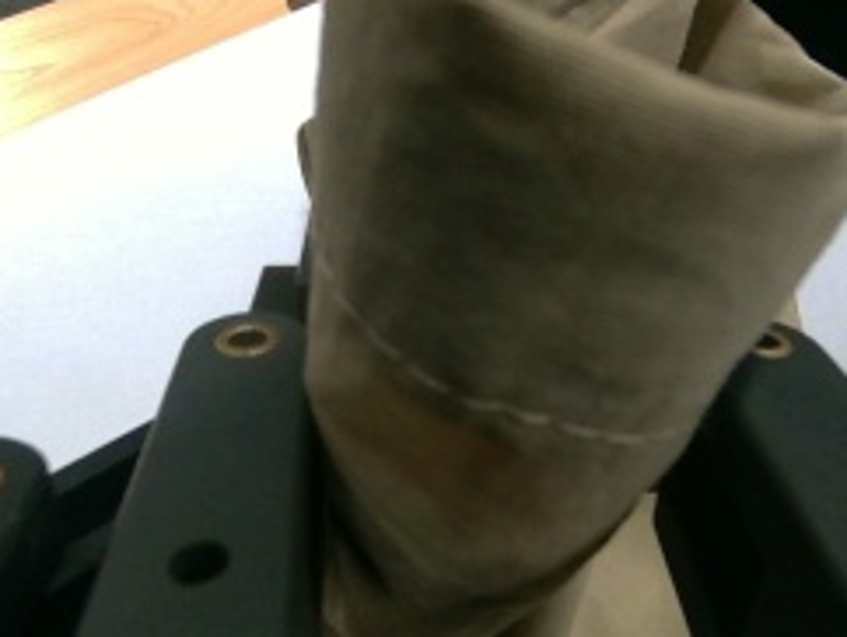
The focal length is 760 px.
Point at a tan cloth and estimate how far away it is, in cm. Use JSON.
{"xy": [596, 152], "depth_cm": 4.5}
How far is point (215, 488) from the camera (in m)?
0.06
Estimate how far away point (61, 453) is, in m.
0.27
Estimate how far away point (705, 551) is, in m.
0.08
